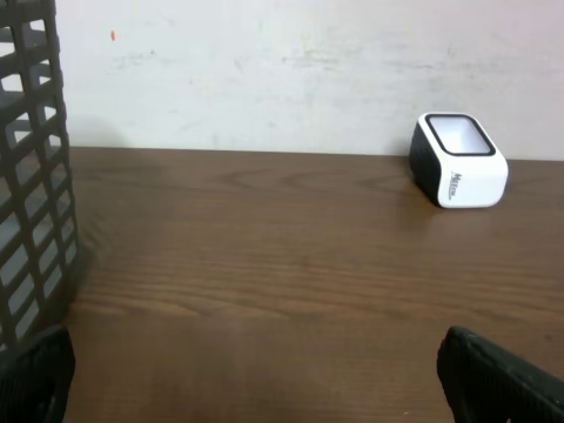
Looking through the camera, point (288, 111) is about 59 centimetres away.
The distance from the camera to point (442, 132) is 51 centimetres.
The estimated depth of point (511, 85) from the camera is 59 centimetres.
